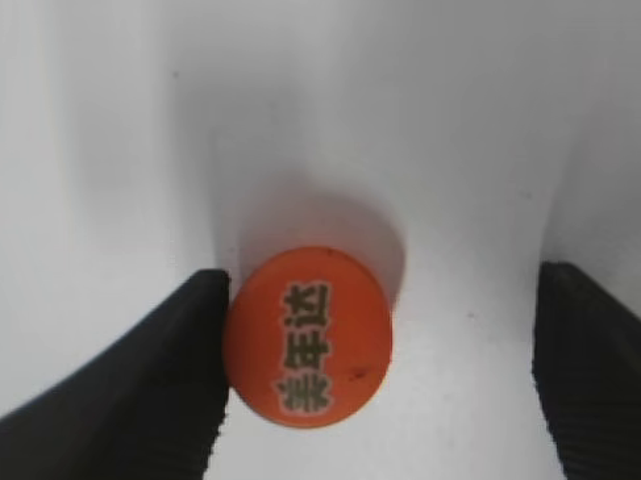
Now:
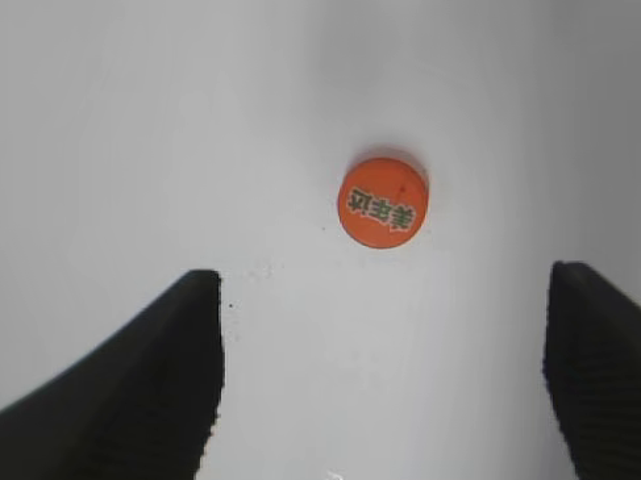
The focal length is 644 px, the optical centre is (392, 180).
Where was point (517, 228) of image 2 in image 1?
hidden
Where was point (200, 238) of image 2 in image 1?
[59, 329]
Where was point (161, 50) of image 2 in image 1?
out of view
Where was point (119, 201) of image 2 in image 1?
out of view
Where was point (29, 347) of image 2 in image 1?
out of view
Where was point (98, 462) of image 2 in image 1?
on the gripper
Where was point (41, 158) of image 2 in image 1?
out of view
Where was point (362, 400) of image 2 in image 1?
out of view
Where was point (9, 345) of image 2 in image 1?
out of view
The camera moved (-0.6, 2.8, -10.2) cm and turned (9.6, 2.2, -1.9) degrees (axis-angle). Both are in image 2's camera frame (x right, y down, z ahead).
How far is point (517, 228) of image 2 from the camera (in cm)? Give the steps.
Same point in image 1: hidden, so can't triangulate
Estimated depth ≈ 21.2 cm
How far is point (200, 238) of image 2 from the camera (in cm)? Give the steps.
Same point in image 1: (59, 329)
Lens distortion: small
Without the rotation = (59, 329) rotated by (-9.6, -2.2, 1.9) degrees = (1, 440)
Disparity in y = 440 − 238 = 202 px
Pixels from centre = 440 − 180 = 260 px
Depth = (focal length × move down − pixels from centre × move ahead) ÷ disparity = (644 × 2.8 − 260 × (-10.2)) ÷ 202 = (1803.2 − (-2652)) ÷ 202 = 4455.2 ÷ 202 = 22.1 cm
